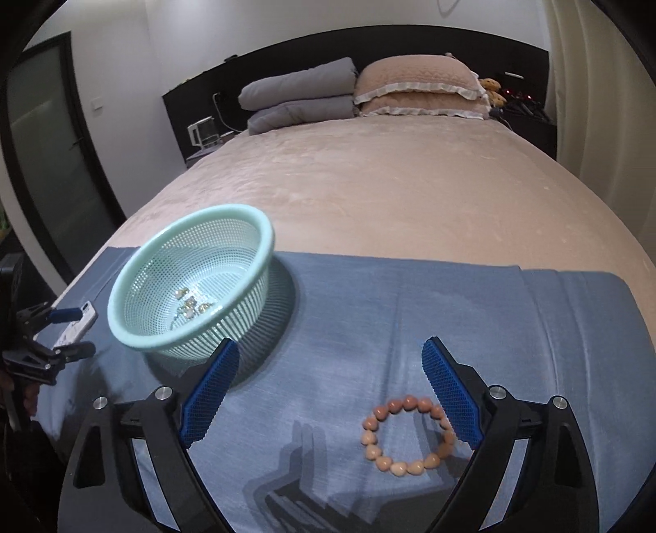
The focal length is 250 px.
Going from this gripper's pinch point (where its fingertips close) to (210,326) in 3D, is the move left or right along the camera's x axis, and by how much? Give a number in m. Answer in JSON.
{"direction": "left", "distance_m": 0.086}

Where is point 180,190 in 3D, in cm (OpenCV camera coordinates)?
(-48.8, -27.8, 71.1)

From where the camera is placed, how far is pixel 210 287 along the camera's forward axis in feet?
0.99

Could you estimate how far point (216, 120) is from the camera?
1555 millimetres

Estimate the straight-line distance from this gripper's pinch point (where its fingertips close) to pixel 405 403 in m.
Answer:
0.09

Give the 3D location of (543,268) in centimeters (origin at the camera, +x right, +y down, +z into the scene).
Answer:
(26.4, -0.5, 22.3)

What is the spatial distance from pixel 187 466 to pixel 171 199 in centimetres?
81.4

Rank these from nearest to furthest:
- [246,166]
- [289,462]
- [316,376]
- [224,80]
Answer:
[289,462] → [316,376] → [246,166] → [224,80]

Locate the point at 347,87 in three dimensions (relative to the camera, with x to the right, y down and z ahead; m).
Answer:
(0.104, -0.908, 0.994)

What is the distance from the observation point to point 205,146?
1.47 m

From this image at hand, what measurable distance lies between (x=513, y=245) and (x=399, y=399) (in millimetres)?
246

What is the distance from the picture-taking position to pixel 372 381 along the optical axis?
19.1 centimetres

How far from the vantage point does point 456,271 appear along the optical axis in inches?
9.96

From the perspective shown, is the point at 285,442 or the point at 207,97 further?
the point at 207,97

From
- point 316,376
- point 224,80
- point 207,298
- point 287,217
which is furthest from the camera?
point 224,80

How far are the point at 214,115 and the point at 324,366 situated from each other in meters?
2.04

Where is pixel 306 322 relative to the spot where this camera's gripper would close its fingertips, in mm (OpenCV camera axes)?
(-21, 12, 116)

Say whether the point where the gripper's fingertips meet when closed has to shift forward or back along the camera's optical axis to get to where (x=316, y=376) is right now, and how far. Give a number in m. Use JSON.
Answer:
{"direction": "forward", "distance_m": 0.074}

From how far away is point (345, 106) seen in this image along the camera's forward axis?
1.04 metres

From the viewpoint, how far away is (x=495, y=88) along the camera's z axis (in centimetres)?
93.1

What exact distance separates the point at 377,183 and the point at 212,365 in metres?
0.43

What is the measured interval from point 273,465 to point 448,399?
15.1 centimetres

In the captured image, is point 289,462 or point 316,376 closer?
point 289,462

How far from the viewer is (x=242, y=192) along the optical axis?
0.53m

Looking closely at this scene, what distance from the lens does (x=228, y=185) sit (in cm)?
59.9

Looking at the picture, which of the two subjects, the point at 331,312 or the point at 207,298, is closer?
the point at 331,312

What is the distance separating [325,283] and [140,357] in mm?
250
